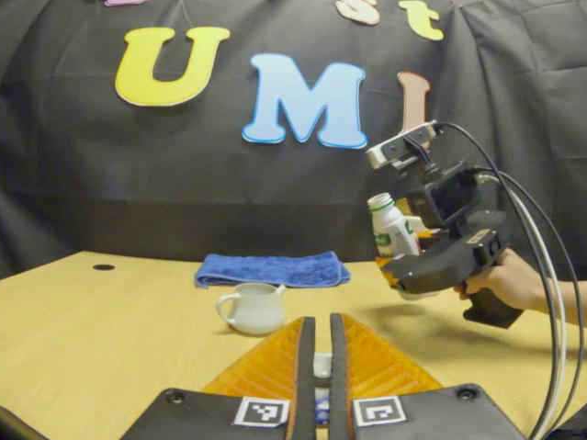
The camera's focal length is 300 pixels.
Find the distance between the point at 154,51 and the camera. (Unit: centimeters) approximately 70.7 centimeters
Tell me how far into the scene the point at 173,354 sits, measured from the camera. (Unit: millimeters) approximately 320 millimeters
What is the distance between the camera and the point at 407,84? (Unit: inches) approximately 34.9 inches
